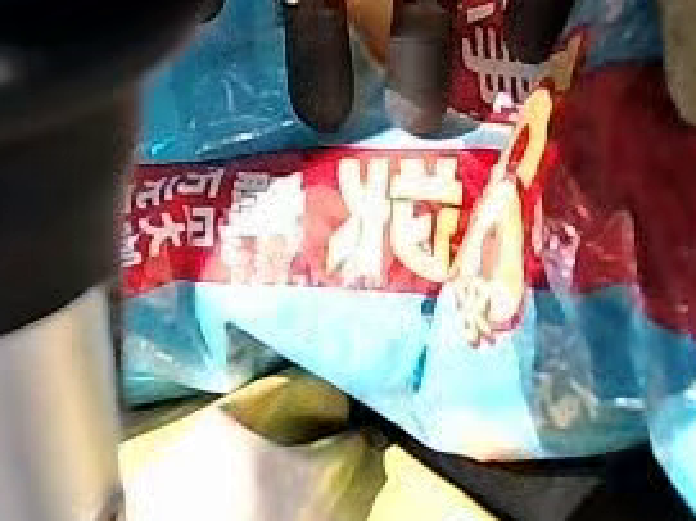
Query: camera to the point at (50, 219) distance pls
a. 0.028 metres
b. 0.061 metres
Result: b. 0.061 metres
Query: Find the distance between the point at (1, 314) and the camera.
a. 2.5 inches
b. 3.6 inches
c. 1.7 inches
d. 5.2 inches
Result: a. 2.5 inches
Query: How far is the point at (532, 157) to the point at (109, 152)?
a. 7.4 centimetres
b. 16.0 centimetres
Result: a. 7.4 centimetres
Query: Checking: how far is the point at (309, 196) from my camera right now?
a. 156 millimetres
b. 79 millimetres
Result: a. 156 millimetres
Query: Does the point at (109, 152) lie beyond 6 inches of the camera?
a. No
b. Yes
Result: a. No
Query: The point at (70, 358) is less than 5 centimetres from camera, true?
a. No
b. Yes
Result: a. No
